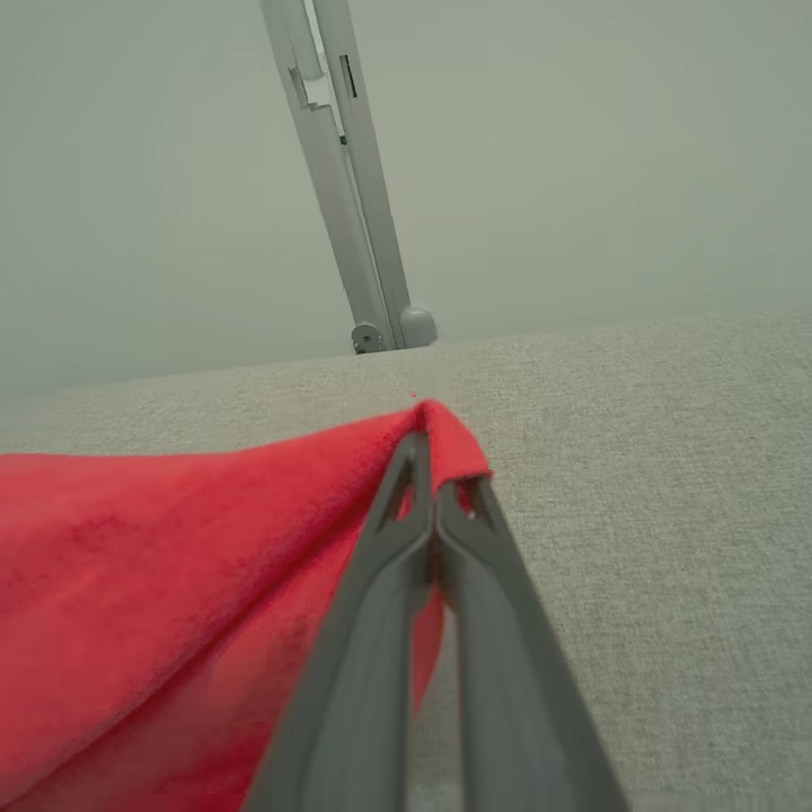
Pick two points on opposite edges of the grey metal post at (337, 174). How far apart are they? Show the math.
Actual size: about 7.2 cm
Edges: (311, 181), (381, 163)
Size in pixels = sqrt((381 - 311)^2 + (181 - 163)^2) = 72 px
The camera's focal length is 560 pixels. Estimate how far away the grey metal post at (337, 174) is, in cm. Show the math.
Depth = focal length * actual size / size in pixels = 560 * 7.2 / 72 = 56.0 cm
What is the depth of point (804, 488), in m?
0.201
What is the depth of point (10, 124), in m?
0.547
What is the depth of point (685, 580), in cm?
18.1
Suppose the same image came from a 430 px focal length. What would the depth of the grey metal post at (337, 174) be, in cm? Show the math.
Depth = focal length * actual size / size in pixels = 430 * 7.2 / 72 = 43.0 cm
